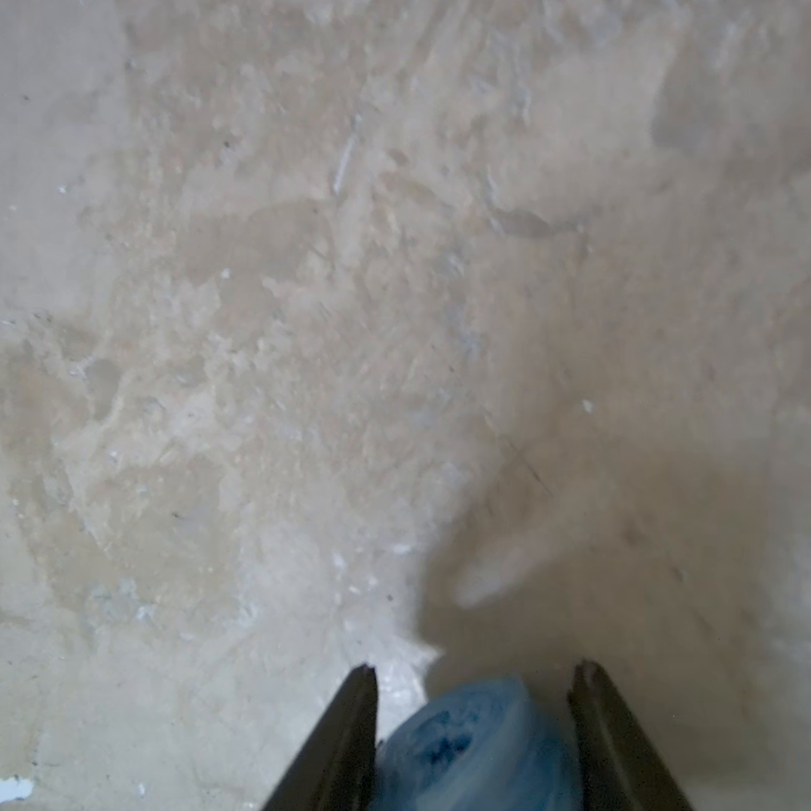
From where the picture was taken, the blue roll is about 80 millimeters away.
